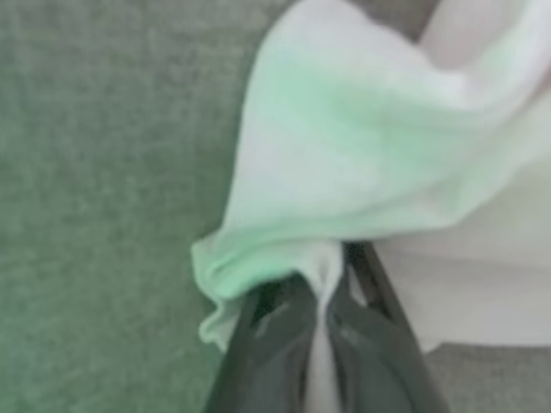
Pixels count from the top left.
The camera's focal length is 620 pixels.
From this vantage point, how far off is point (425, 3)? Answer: 0.085 m
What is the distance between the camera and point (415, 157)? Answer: 0.084 m
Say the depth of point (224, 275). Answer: 0.088 m
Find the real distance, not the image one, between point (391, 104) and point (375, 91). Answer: 0.003 m
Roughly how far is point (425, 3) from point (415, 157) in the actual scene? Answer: 0.023 m
